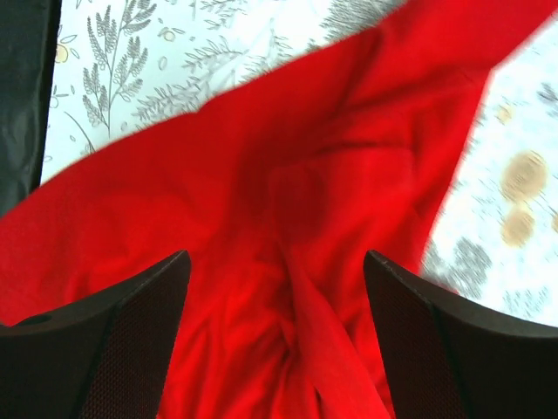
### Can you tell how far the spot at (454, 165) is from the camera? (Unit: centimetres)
about 23.5 cm

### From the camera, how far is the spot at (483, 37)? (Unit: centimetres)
about 22.1 cm

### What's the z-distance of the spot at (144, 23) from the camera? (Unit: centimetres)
about 20.7 cm

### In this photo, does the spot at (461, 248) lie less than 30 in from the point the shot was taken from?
yep

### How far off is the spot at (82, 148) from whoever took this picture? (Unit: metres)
about 0.221 m

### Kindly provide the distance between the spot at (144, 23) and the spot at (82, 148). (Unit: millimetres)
about 88 mm

